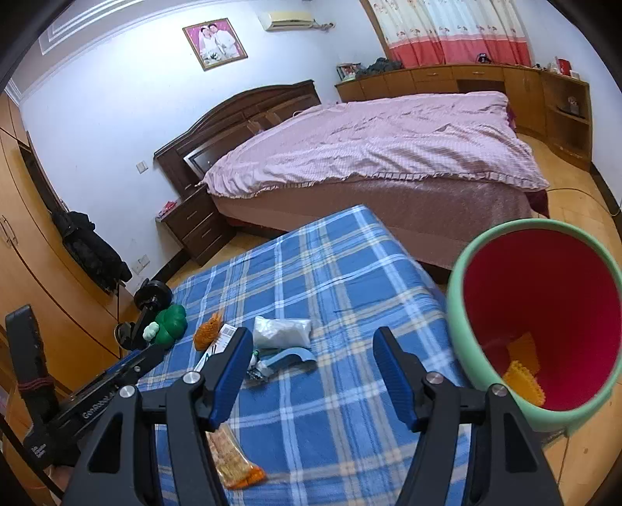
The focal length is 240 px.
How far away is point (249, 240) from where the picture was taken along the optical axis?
5.693 ft

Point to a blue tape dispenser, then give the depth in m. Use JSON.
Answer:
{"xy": [297, 352], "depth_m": 0.235}

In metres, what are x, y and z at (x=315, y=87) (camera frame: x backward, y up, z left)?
(-2.463, 2.396, -0.047)

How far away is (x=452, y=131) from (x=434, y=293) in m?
0.714

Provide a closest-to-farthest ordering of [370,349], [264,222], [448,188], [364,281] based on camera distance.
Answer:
1. [370,349]
2. [364,281]
3. [448,188]
4. [264,222]

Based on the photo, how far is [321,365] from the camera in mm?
231

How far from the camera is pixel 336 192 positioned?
2.775 ft

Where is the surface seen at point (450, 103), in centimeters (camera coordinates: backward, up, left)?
(-101.5, 102.9, -85.7)

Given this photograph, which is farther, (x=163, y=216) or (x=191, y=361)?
(x=163, y=216)

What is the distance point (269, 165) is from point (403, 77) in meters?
2.350

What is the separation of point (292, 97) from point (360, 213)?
2.650 metres

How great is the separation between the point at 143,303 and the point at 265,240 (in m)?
1.252

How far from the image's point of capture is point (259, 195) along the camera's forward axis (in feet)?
3.989

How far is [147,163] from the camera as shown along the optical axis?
1502 millimetres

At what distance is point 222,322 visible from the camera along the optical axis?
335 millimetres

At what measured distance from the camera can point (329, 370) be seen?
22.3 cm

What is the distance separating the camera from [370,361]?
0.212 m

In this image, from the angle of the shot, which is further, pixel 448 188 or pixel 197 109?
pixel 197 109
